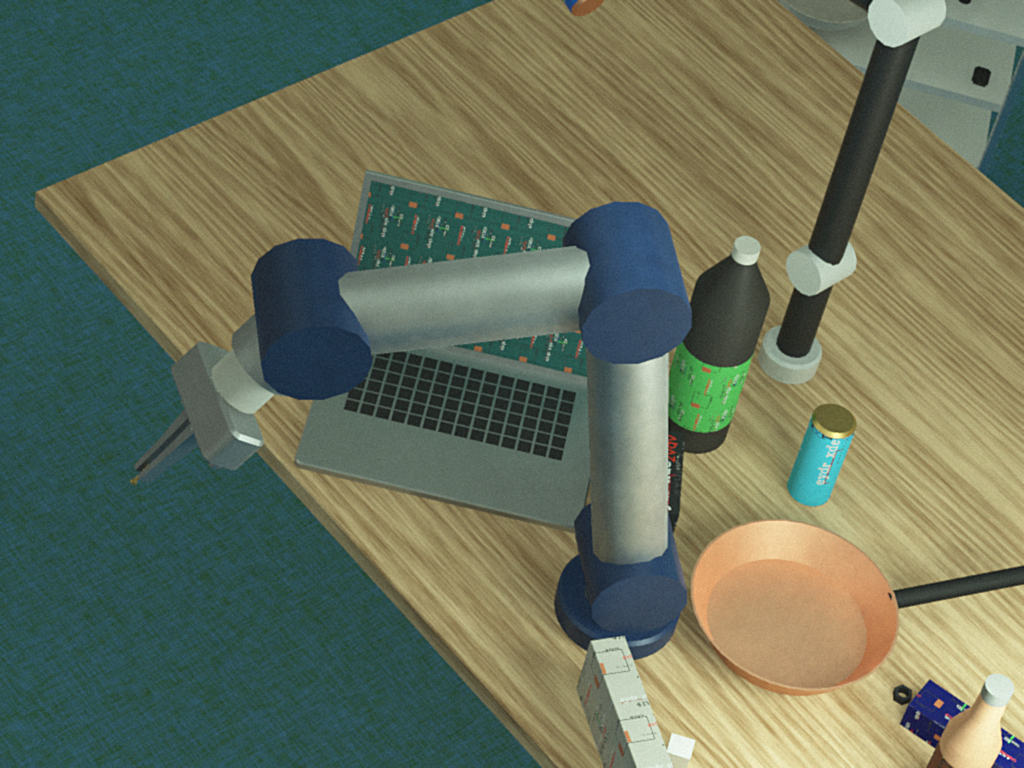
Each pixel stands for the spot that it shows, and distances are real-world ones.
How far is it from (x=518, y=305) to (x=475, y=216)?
1.918 ft

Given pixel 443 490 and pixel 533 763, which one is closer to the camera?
pixel 443 490

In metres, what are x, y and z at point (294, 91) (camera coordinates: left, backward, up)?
(0.287, -3.368, 0.387)

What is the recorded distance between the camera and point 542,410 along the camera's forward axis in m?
3.04

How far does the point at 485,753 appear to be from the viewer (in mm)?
3615

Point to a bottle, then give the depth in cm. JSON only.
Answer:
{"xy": [717, 348], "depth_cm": 291.2}

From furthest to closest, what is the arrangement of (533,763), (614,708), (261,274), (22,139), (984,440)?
(22,139) → (533,763) → (984,440) → (614,708) → (261,274)

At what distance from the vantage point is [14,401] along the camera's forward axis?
3913 mm

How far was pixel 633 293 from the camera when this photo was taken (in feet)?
7.82

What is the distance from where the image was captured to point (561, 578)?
9.348 ft

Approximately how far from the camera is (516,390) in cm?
305.5

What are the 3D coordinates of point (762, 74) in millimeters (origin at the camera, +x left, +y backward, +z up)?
(-348, -3537, 430)

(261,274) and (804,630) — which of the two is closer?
(261,274)

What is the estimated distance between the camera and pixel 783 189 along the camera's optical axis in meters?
3.38

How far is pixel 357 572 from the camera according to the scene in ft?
12.45

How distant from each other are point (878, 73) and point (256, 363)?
801 millimetres

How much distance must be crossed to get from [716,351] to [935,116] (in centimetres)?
166.7

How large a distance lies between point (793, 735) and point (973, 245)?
86.2cm
